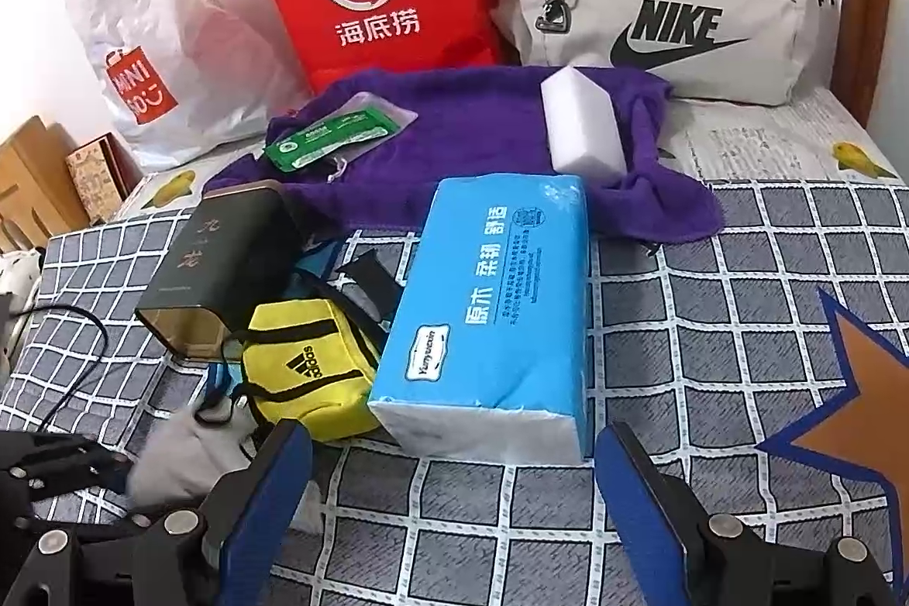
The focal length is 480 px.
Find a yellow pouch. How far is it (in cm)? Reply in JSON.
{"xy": [308, 364], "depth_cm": 25.1}
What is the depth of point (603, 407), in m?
0.228
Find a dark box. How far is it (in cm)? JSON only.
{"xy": [227, 263], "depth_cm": 27.6}
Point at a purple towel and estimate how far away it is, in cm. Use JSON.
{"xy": [483, 125], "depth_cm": 42.2}
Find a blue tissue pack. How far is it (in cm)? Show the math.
Pixel: (497, 310)
Opposite edges: (395, 321), (586, 319)
Apparent size = sqrt((586 - 395)^2 + (321 - 319)^2) = 191 px
True size ≈ 8.7 cm
Depth = focal length * true size / apparent size = 480 * 8.7 / 191 = 21.9 cm
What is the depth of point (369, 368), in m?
0.253
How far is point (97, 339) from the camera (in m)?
0.351
